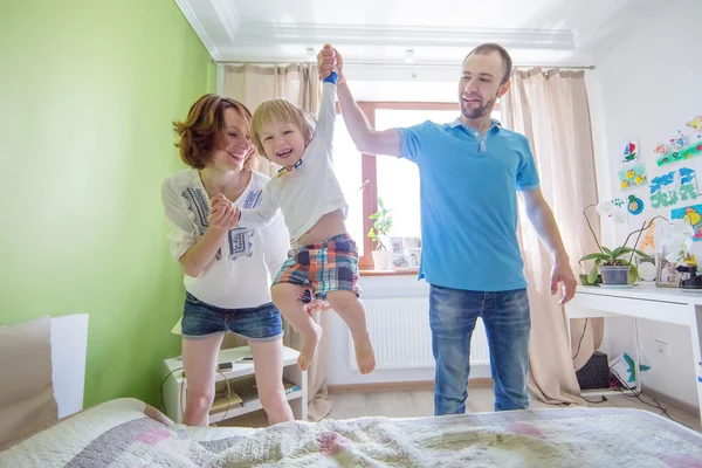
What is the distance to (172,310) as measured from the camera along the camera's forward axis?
2098mm

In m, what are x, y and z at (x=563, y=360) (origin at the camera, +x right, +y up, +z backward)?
(1.49, -0.89, -2.42)

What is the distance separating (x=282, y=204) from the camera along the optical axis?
3.57 feet

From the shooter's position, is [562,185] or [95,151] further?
[562,185]

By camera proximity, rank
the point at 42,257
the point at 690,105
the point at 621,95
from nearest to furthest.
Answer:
the point at 42,257, the point at 690,105, the point at 621,95

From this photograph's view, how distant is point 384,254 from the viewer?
2.77 meters

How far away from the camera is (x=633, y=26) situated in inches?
95.5

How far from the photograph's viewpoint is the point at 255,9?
230 centimetres

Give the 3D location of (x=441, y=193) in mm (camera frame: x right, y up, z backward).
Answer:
(307, 137, -1172)

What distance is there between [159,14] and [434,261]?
2.05m

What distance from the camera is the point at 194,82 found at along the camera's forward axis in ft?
7.74

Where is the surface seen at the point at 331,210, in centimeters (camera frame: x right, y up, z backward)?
(-6, 7, -102)

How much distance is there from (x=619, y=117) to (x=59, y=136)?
3395 mm

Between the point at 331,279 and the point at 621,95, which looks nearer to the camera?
the point at 331,279

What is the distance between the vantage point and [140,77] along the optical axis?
1.76 m

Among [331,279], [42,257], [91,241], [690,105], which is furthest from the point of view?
[690,105]

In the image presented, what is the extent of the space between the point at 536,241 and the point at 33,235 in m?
2.79

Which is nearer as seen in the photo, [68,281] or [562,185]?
[68,281]

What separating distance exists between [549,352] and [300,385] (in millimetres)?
1749

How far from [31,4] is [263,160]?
1.37 meters

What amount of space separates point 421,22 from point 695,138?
1.85 metres

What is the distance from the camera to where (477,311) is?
111cm

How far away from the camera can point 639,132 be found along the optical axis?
8.04 feet
